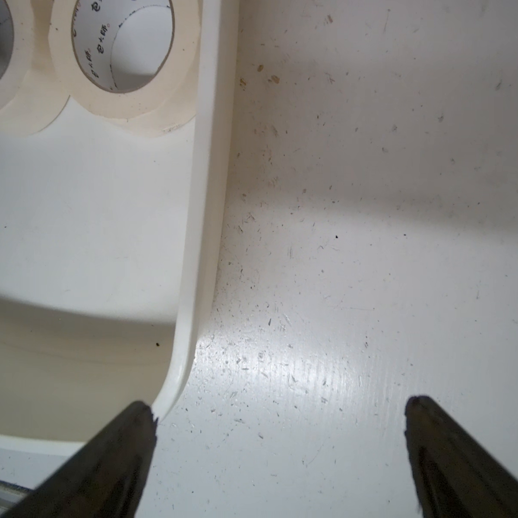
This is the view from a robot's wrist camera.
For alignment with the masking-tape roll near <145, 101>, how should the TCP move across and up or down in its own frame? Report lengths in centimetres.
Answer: left by 9.4 cm, up by 8.7 cm
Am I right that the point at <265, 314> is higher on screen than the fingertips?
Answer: yes
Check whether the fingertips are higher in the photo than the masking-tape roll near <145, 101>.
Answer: no
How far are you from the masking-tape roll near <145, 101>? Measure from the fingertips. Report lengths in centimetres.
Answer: 20.8 cm
